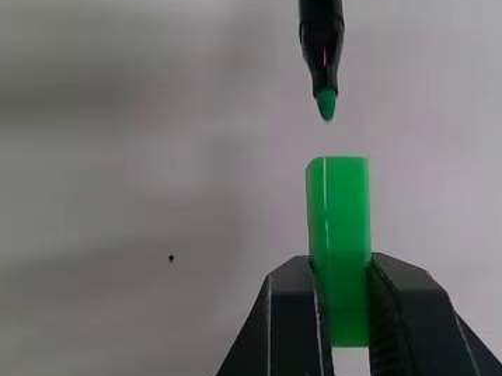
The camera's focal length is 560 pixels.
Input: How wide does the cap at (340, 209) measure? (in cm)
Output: 1.0
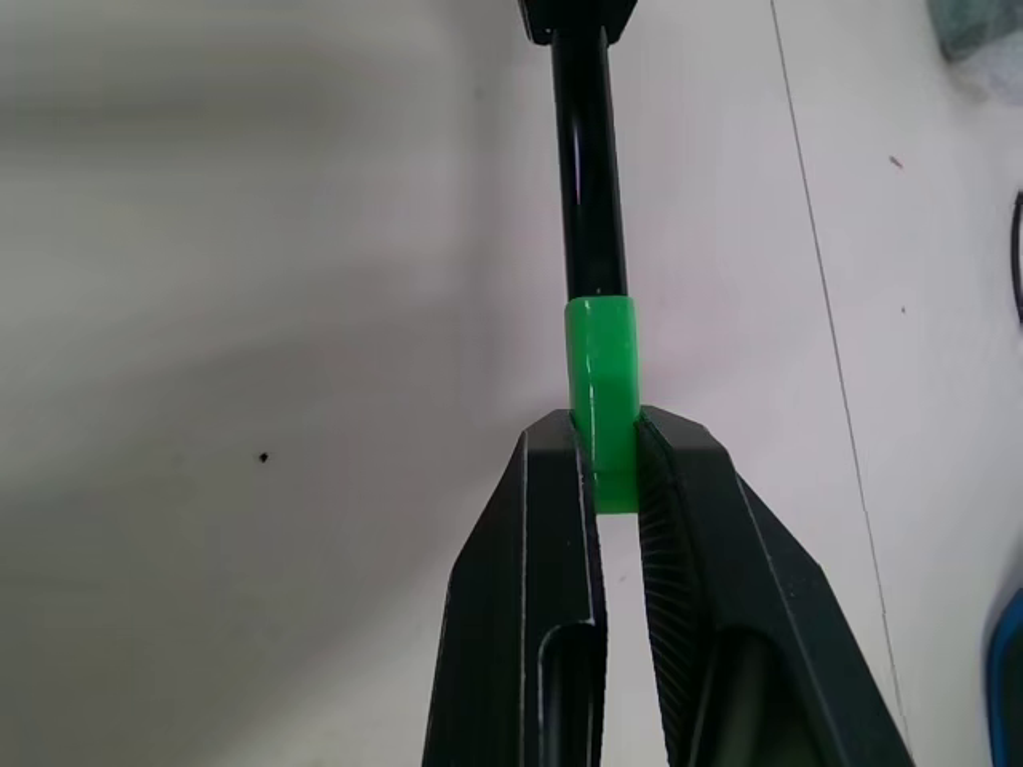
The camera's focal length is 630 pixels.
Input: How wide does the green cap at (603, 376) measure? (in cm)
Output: 1.0
